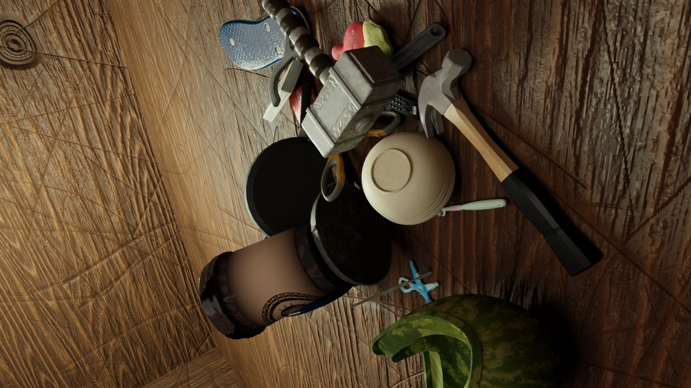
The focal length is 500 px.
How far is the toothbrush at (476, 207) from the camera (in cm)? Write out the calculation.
Opposite edges: (440, 211), (507, 201)
Physical span parallel to the image plane ~ 10.4 cm
Apparent span = sqrt((507 - 440)**2 + (211 - 201)**2) = 68 px
Distance = focal length * physical span / apparent span = 500 * 10.4 / 68 = 76.5 cm
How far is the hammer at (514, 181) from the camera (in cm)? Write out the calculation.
Opposite edges: (440, 66), (576, 276)
Physical span parallel to the image plane ~ 33.4 cm
Apparent span = sqrt((576 - 440)**2 + (276 - 66)**2) = 250 px
Distance = focal length * physical span / apparent span = 500 * 33.4 / 250 = 66.8 cm
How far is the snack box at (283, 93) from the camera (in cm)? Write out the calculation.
Opposite edges: (297, 60), (269, 122)
Physical span parallel to the image plane ~ 14.9 cm
Apparent span = sqrt((297 - 269)**2 + (122 - 60)**2) = 68 px
Distance = focal length * physical span / apparent span = 500 * 14.9 / 68 = 109.6 cm
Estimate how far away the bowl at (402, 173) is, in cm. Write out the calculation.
Opposite edges: (360, 178), (455, 178)
Physical span parallel to the image plane ~ 14.5 cm
Apparent span = 455 - 360 = 95 px
Distance = focal length * physical span / apparent span = 500 * 14.5 / 95 = 76.3 cm
